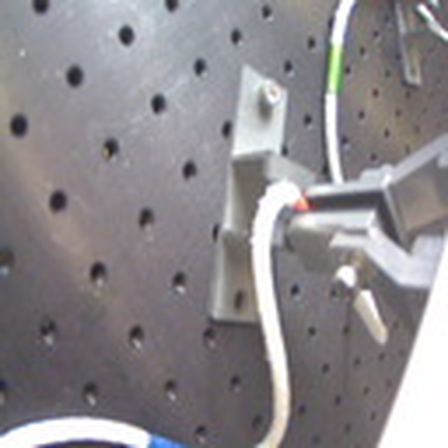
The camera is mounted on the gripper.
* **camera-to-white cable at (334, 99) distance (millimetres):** 194
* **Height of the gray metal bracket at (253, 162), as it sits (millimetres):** 27
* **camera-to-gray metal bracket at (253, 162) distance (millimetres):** 146
